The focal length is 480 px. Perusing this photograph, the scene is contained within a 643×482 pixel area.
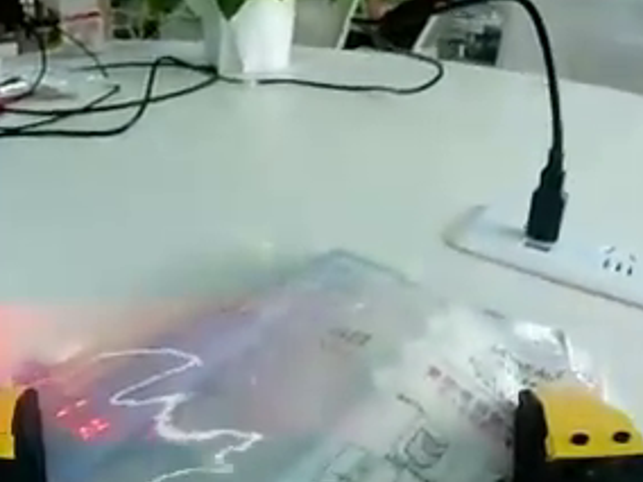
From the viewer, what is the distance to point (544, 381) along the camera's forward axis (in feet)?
0.452

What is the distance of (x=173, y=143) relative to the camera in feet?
1.207

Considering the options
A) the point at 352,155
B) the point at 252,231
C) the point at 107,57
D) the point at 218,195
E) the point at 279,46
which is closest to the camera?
the point at 252,231

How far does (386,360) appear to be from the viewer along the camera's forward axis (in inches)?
5.68

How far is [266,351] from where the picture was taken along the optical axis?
0.484ft

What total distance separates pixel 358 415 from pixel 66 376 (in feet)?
0.306

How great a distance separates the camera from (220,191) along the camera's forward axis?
282 millimetres

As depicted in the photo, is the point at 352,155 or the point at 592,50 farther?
the point at 592,50

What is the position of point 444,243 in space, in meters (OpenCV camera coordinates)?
(0.059, 0.002, 0.225)

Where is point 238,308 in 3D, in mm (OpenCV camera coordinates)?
(-29, 25, 171)

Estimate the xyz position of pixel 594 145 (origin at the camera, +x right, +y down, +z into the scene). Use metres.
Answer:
(0.234, -0.073, 0.357)

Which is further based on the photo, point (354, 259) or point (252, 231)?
point (252, 231)

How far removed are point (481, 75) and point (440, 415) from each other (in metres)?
0.634

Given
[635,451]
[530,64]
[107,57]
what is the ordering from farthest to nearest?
[107,57] > [530,64] > [635,451]

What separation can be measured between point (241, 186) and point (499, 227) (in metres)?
0.151

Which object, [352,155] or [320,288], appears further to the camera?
[352,155]

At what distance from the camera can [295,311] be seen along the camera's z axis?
16.8 centimetres

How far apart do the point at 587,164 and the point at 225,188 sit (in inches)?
10.32

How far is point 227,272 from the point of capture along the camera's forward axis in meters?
0.204

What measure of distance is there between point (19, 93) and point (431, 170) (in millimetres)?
578

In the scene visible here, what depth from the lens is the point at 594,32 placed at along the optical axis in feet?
2.275

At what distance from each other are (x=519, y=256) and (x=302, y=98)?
35.7 cm

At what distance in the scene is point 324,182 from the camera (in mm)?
295
